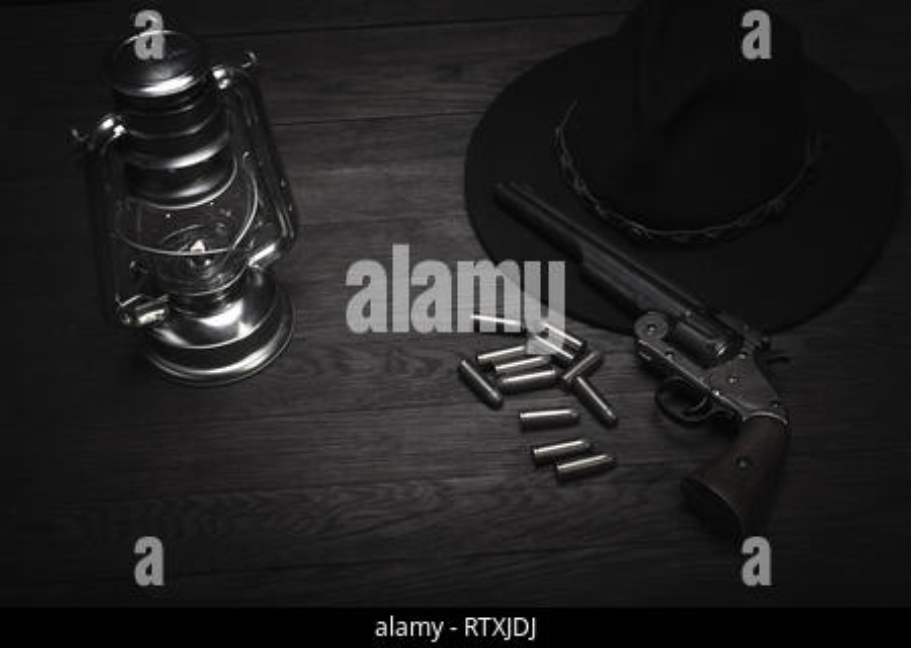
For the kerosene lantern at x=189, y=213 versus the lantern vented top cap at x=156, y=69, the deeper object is the kerosene lantern.
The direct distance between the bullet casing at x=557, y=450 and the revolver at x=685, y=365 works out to 11 centimeters.
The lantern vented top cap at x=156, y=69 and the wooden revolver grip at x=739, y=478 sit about 46 centimeters from each other.
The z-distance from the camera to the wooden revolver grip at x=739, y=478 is 101 centimeters.
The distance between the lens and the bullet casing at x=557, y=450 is 108 centimeters.
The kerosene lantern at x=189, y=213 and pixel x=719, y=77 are 40 centimeters apart.
